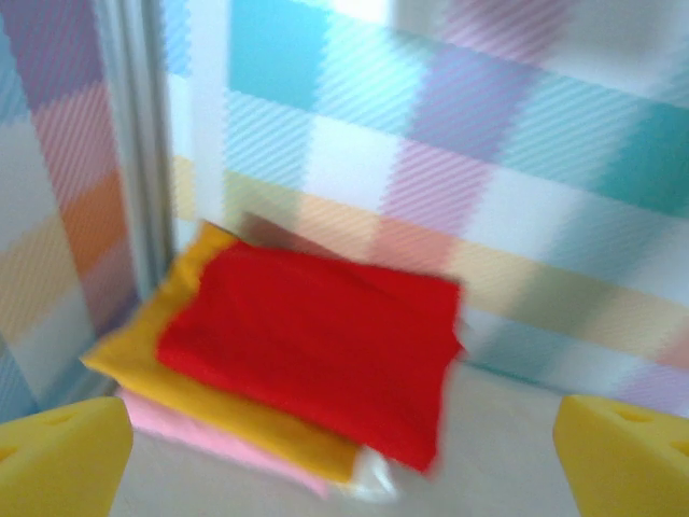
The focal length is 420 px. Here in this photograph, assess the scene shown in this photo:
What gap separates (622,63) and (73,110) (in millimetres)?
432

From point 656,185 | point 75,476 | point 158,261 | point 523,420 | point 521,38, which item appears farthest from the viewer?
point 158,261

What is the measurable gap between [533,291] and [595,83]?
22.1 centimetres

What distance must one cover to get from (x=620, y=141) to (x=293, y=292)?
0.326 metres

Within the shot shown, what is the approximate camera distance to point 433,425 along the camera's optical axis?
15.16 inches

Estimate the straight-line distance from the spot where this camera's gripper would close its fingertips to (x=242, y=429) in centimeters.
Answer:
29.2

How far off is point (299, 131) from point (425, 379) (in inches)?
10.65

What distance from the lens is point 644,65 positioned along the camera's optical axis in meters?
0.316

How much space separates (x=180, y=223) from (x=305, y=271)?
17.7 cm

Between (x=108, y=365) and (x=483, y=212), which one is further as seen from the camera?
(x=483, y=212)

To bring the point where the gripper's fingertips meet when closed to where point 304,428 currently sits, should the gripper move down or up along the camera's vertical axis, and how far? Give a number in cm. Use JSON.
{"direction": "down", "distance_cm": 11.1}

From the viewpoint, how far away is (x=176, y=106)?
423mm

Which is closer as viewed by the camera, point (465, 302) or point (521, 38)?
point (521, 38)

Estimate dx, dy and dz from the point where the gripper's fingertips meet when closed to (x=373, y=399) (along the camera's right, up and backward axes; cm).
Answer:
(3.1, -9.1, -28.9)

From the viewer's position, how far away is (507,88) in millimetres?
347

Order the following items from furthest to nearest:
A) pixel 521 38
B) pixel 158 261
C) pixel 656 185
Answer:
pixel 158 261
pixel 656 185
pixel 521 38

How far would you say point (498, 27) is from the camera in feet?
1.057

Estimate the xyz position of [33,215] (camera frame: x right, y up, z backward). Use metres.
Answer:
(-0.240, 0.035, -0.330)

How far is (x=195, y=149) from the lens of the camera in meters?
0.450

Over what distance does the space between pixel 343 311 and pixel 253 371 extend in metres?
0.116

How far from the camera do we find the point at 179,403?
362 millimetres

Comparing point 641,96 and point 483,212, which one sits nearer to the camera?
point 641,96

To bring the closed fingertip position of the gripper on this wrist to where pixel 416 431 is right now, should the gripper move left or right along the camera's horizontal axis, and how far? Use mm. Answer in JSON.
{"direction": "right", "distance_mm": 69}

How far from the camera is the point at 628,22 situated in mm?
303

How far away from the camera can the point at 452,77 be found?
351 millimetres

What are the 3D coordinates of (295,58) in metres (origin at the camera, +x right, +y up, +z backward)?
(-0.038, 0.177, -0.371)

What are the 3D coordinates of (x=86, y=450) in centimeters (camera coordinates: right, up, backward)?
(-4.8, -3.6, -7.9)
